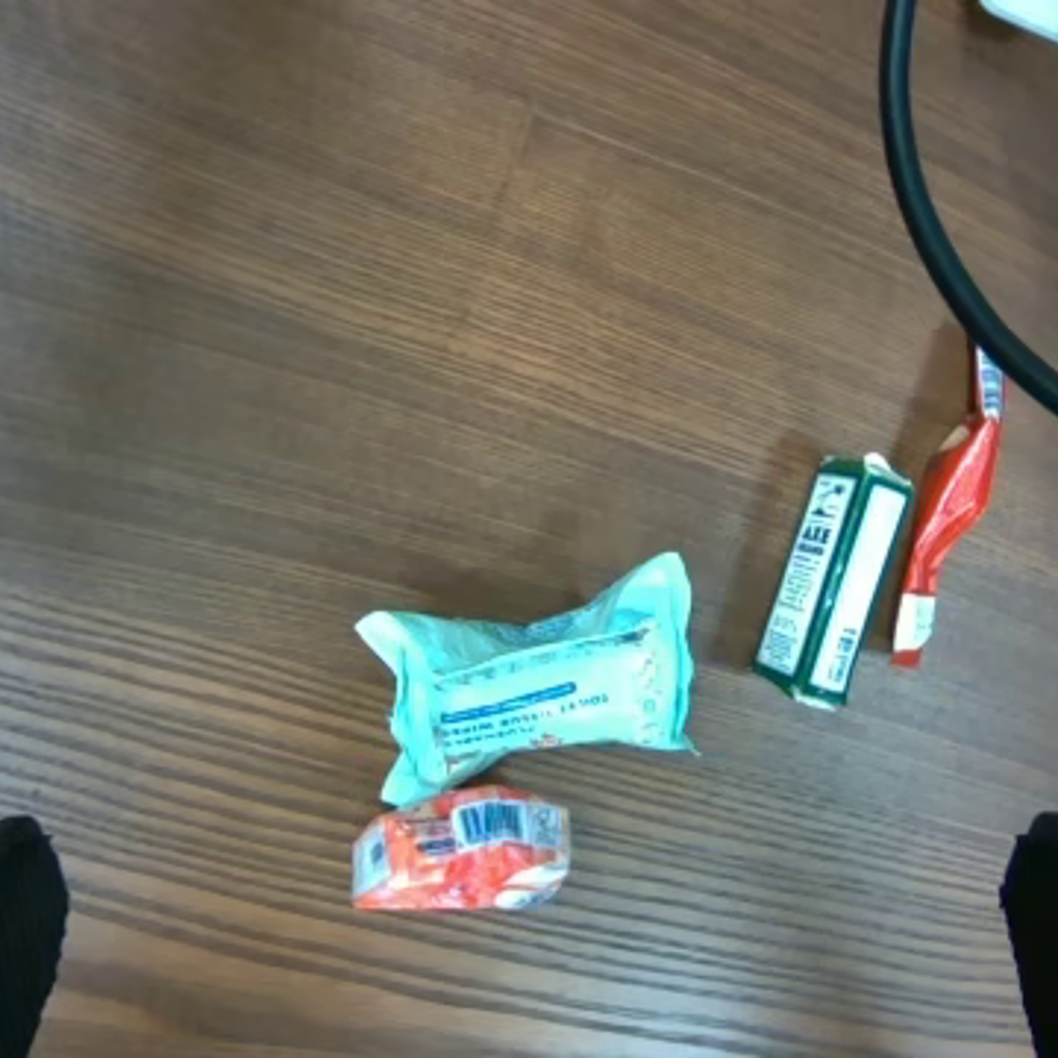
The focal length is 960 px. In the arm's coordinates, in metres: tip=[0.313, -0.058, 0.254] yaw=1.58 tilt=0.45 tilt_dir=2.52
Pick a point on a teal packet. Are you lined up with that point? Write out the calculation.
Teal packet: at (580, 677)
Spot straight below the gripper: (340, 553)
Offset right in the image ≈ 0.080 m
Offset up in the image ≈ -0.041 m
Image right, in the arm's axes = (cos(yaw), sin(yaw)) = (cos(1.58), sin(1.58)) = (-0.009, 1.000)
Image up, in the arm's axes = (-sin(yaw), cos(yaw)) = (-1.000, -0.009)
Move = offset right * image right + offset up * image up = 0.080 * (-0.009, 1.000) + (-0.041) * (-1.000, -0.009) = (0.040, 0.080) m
Goal = tip + move = (0.313, -0.058) + (0.040, 0.080) = (0.353, 0.022) m
Distance to move = sqrt(0.040^2 + 0.080^2) = 0.089 m
Lined up (within 0.02 m)? 0.089 >= 0.02, so no
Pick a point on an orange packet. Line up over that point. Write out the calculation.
Orange packet: at (462, 853)
Spot straight below the gripper: (340, 553)
Offset right in the image ≈ 0.037 m
Offset up in the image ≈ -0.099 m
Image right, in the arm's axes = (cos(yaw), sin(yaw)) = (cos(1.58), sin(1.58)) = (-0.009, 1.000)
Image up, in the arm's axes = (-sin(yaw), cos(yaw)) = (-1.000, -0.009)
Move = offset right * image right + offset up * image up = 0.037 * (-0.009, 1.000) + (-0.099) * (-1.000, -0.009) = (0.099, 0.038) m
Goal = tip + move = (0.313, -0.058) + (0.099, 0.038) = (0.412, -0.020) m
Distance to move = sqrt(0.099^2 + 0.038^2) = 0.106 m
Already lined up (within 0.02 m)? 0.106 >= 0.02, so no
